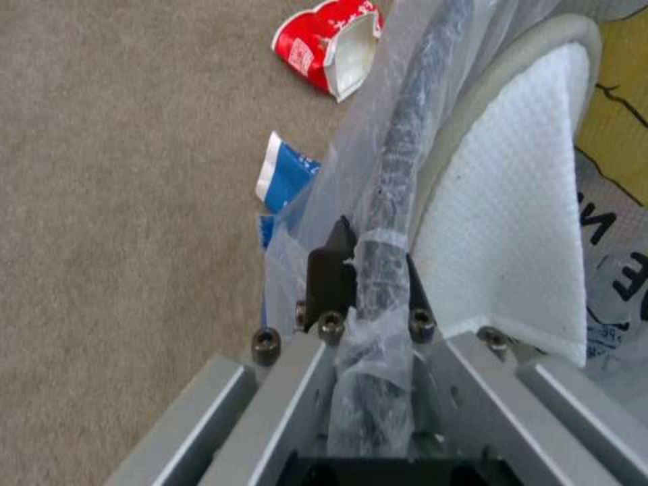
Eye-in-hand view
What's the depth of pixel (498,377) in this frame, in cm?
Roughly 7.5 cm.
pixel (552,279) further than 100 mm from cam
Yes.
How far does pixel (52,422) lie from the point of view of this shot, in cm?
The camera is 28.5 cm from pixel (52,422).
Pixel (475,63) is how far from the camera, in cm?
I'd estimate 12.4 cm.
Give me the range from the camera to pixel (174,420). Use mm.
It's roughly 69 mm from the lens.
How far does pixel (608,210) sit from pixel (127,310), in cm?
Straight line: 39.2 cm.
